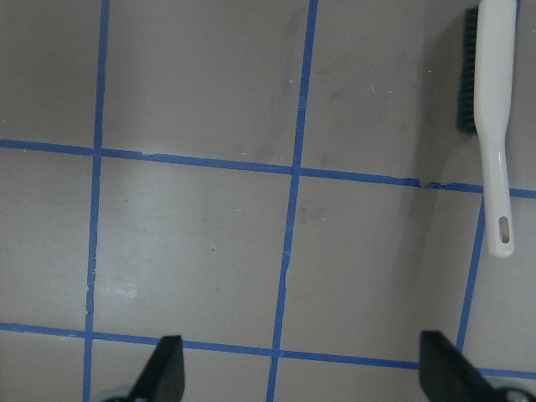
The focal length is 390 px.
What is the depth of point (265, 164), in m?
0.48
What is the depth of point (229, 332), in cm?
50.7
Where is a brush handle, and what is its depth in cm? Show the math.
Location: (499, 234)
Edge pixels: (492, 141), (501, 257)
Apparent size = sqrt((501 - 492)^2 + (257 - 141)^2) = 116 px
Real size: about 12.3 cm
Distance from the camera = focal length * real size / apparent size = 390 * 12.3 / 116 = 41.4 cm
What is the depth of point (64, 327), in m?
0.51
